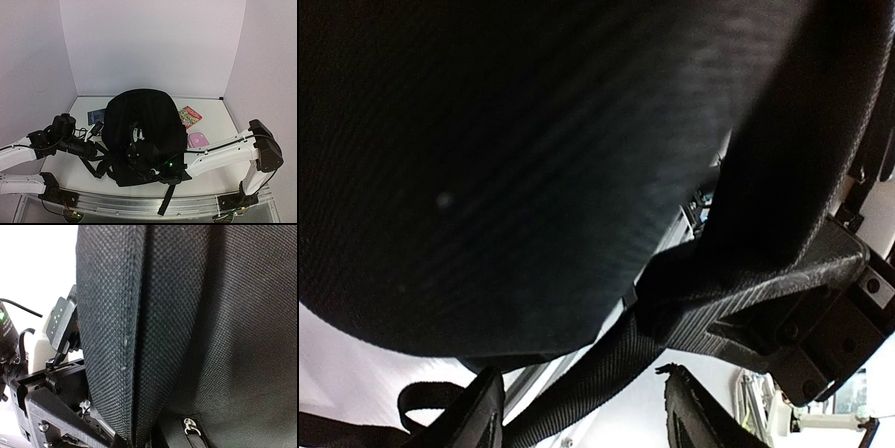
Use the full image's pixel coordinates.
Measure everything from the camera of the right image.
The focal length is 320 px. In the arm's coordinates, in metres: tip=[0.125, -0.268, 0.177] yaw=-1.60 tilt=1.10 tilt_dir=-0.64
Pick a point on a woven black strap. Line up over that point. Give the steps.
Woven black strap: at (597, 368)
Where the gripper would land: (589, 378)
Offset right in the image ~ -0.007 m (as if seen from straight overhead; perspective puts the point's pixel right of the landing spot)
Offset up in the image ~ 0.005 m
Image right, in the arm's axes = (cos(yaw), sin(yaw)) = (cos(-1.60), sin(-1.60)) = (-0.029, -1.000)
Image up, in the arm's axes = (-sin(yaw), cos(yaw)) = (1.000, -0.029)
Move = offset right * image right + offset up * image up = -0.007 * (-0.029, -1.000) + 0.005 * (1.000, -0.029) = (0.005, 0.007) m
Goal = tip + move = (0.125, -0.268) + (0.005, 0.007) = (0.130, -0.261) m
Distance to move = sqrt(0.005**2 + 0.007**2) = 0.009 m
Lined up before moving (within 0.02 m)? 0.009 < 0.02, so yes
